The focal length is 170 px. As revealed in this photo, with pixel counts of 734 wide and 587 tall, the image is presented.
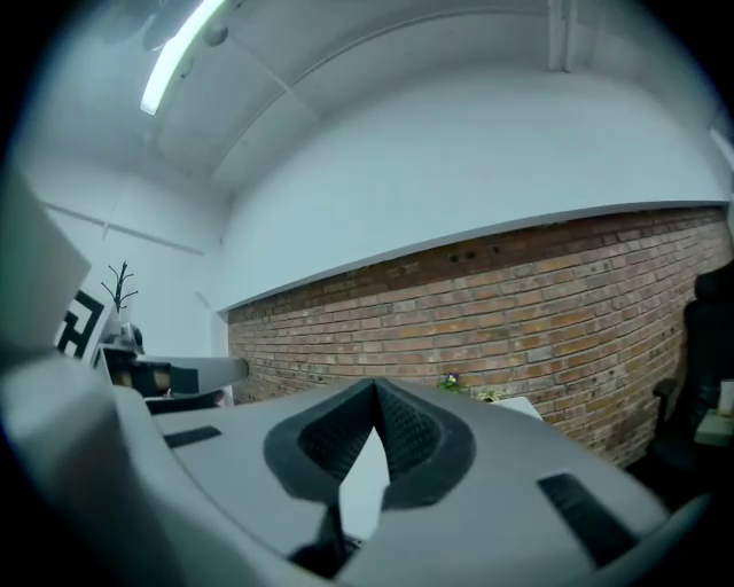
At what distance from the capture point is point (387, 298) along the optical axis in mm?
840

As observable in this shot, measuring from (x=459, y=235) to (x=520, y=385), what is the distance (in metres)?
0.663

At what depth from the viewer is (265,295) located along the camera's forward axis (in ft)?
3.779

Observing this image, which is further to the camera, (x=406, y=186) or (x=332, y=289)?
(x=332, y=289)

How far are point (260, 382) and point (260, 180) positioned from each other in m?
2.094

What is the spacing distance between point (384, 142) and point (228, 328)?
2308 mm

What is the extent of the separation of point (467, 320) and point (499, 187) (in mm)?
570

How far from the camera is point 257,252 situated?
1239 millimetres

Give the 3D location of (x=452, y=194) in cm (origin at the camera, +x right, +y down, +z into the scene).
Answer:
(33.4, -41.1, 62.9)

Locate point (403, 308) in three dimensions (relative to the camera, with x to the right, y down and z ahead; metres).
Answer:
(0.142, 0.079, 0.794)

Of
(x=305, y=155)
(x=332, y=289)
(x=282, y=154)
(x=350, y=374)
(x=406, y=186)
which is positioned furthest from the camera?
(x=282, y=154)

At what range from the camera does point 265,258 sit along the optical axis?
1.159 meters

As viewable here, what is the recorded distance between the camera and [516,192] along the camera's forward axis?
50.9cm

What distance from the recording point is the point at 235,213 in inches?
68.47

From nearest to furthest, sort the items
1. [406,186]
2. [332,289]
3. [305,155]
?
1. [406,186]
2. [332,289]
3. [305,155]

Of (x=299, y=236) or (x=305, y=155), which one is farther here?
(x=305, y=155)

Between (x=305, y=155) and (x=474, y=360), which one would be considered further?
(x=305, y=155)

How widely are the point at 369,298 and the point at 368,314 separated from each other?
0.083 metres

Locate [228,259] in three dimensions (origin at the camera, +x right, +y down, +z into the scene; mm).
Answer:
(-1580, -358, 1555)

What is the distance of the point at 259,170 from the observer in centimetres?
166.4

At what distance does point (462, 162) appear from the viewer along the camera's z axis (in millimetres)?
621

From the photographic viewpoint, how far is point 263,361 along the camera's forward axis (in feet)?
4.026

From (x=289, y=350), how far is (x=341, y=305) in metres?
0.537
